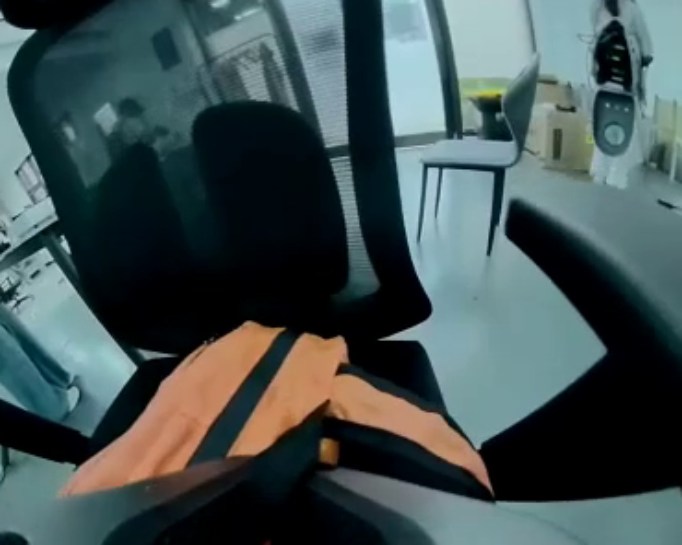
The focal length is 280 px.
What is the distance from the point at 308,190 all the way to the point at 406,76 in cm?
334.4

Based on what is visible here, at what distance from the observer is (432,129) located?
3.09 meters

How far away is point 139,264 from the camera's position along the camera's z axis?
306 millimetres

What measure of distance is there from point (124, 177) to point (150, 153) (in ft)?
0.16

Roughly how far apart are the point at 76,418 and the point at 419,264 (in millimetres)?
1808

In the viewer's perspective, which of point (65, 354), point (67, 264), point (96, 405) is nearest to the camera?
point (67, 264)

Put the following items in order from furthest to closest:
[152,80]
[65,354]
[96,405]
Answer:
[65,354]
[96,405]
[152,80]

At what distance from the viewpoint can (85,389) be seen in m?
0.94

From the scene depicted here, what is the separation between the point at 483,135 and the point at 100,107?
3.36m

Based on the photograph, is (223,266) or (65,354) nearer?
(223,266)

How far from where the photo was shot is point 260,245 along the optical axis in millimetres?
306

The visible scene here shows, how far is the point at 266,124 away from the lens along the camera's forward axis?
258 mm

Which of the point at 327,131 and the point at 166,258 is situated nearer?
the point at 327,131

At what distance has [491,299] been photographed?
44.01 inches

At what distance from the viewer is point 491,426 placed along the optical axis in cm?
70.1

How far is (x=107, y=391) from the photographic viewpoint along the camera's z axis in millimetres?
934

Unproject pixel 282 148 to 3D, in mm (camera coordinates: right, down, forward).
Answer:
(-52, -124, 265)

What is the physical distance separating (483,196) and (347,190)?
1983 millimetres

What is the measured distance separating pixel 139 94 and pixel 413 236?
4.905 feet

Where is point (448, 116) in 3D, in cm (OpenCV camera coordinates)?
(122.1, -170.5, 297.1)

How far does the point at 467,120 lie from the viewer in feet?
9.64

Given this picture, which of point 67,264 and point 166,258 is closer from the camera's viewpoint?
point 166,258

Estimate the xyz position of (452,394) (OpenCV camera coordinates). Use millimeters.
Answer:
(354, 358, 802)
